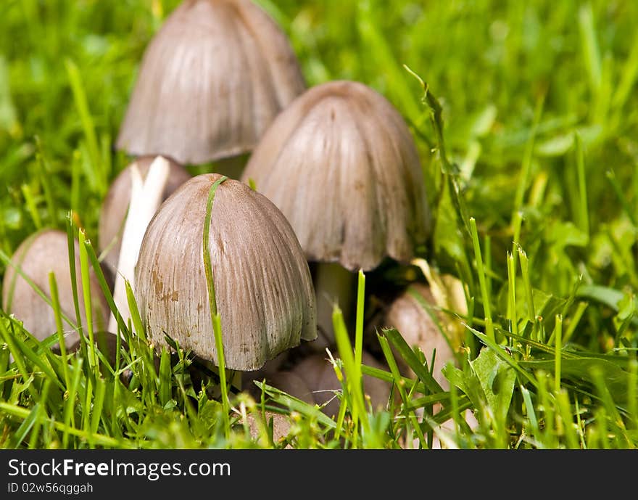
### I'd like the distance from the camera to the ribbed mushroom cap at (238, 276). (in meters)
0.29 m

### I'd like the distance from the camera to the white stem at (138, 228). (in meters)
0.34 m

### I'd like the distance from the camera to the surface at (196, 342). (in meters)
0.30 m

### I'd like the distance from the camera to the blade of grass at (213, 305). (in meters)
0.29 m

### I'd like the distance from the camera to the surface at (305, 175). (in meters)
0.34 m

